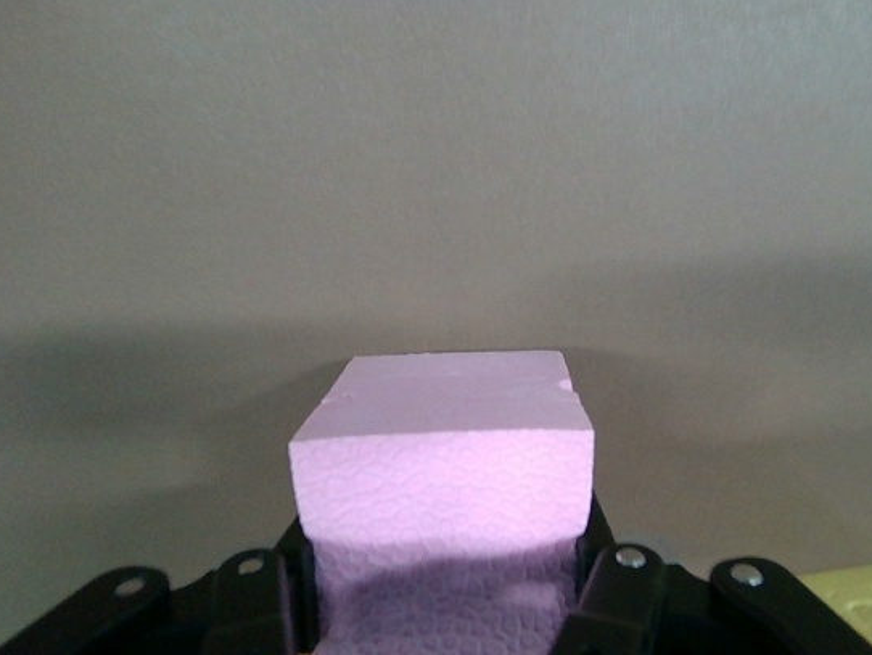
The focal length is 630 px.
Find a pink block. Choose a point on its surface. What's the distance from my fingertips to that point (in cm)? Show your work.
Where the fingertips would meet: pixel (456, 498), depth ≈ 16.4 cm
Pink block: pixel (441, 469), depth ≈ 11.5 cm
Forward = object depth − fingertip depth = 11.5 − 16.4 = -4.9 cm
Right of the fingertips ≈ 0.0 cm
Down from the fingertips ≈ -2.3 cm
Total distance = √(forward² + right² + down²) = √((-4.9)² + 0.0² + (-2.3)²) = 5.4 cm
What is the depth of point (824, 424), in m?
0.200
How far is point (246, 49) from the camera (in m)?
0.182
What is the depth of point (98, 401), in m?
0.195
